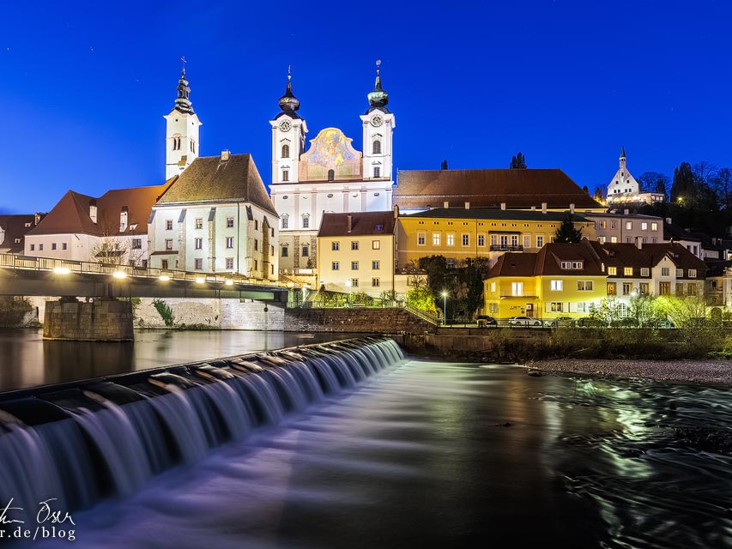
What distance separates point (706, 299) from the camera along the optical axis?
164 ft

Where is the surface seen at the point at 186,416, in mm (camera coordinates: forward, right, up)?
(13232, -3934, -3115)

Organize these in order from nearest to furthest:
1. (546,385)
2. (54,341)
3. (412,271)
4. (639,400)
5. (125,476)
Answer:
(125,476), (639,400), (546,385), (54,341), (412,271)

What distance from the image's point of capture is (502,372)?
29.5 metres

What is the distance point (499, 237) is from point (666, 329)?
35358mm

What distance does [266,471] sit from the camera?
12182mm

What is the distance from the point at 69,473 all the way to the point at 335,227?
5951 centimetres

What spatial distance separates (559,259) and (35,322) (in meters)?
52.8

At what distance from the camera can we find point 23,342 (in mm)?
35174

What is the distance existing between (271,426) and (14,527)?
8331 millimetres

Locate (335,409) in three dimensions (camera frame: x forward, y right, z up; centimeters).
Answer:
(1910, -95, -426)

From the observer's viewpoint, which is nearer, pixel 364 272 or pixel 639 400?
pixel 639 400

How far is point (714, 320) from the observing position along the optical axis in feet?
122

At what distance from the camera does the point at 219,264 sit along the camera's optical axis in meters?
67.8

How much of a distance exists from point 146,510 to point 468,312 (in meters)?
51.1

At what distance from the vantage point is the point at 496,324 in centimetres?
4543

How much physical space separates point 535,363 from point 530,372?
517cm

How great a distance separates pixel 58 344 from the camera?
3226 centimetres

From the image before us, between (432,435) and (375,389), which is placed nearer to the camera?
(432,435)

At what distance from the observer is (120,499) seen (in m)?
9.98

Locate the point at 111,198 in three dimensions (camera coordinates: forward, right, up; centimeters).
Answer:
(7907, -3336, 997)

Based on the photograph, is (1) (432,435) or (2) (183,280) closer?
(1) (432,435)

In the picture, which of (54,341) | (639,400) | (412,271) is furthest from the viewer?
(412,271)
